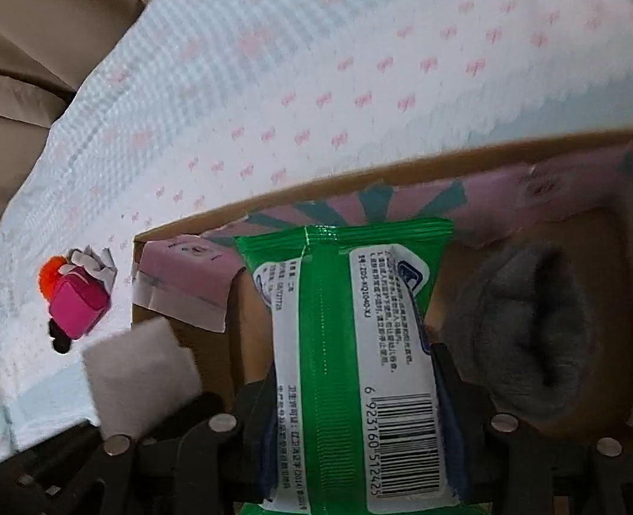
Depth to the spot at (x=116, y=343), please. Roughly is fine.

Estimated at 15 cm.

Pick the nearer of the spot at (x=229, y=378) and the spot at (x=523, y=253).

the spot at (x=523, y=253)

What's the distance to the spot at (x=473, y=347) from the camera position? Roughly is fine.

Its depth is about 15 cm.

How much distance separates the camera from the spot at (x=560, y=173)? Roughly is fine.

The spot at (x=560, y=173) sits about 13 cm away.

